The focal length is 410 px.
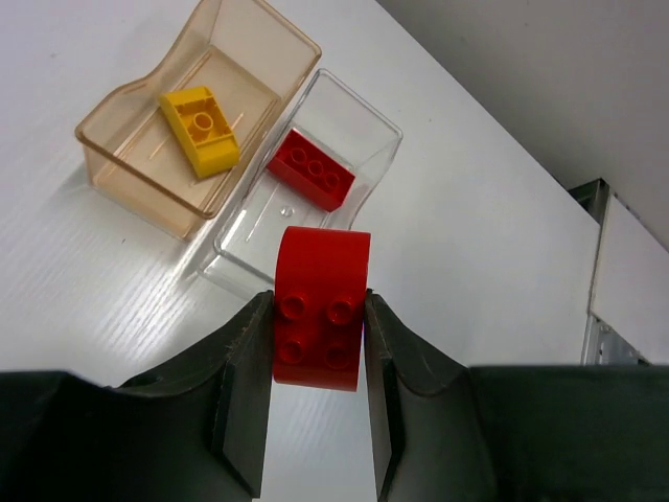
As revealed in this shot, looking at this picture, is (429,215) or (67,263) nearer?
(67,263)

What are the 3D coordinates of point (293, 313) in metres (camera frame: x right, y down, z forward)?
(-0.016, 0.021, 0.142)

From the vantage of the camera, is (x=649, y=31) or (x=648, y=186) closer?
(x=649, y=31)

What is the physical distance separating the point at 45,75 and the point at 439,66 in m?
0.378

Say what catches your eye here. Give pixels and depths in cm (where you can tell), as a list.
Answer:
- clear rectangular plastic tub (376, 142)
- yellow brick (201, 128): 27.8 cm
- red studded brick (308, 169): 31.3 cm
- amber-tinted transparent tub (125, 173)

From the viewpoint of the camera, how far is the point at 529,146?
55.7cm

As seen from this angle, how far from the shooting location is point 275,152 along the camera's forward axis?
30.6 cm

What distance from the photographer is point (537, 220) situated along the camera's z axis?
481 mm

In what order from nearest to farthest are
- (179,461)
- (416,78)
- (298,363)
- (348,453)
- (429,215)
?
1. (179,461)
2. (298,363)
3. (348,453)
4. (429,215)
5. (416,78)

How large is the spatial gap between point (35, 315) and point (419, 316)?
0.905 feet

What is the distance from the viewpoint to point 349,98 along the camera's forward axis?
369 mm

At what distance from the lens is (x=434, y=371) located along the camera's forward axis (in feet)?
0.253

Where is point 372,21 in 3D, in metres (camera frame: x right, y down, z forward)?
(0.036, -0.241, 0.426)

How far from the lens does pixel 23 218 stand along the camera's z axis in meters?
0.236

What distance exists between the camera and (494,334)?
399 mm

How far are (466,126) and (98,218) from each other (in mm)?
378

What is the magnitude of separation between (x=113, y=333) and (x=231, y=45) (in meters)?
0.230

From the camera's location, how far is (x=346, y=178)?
0.329 m
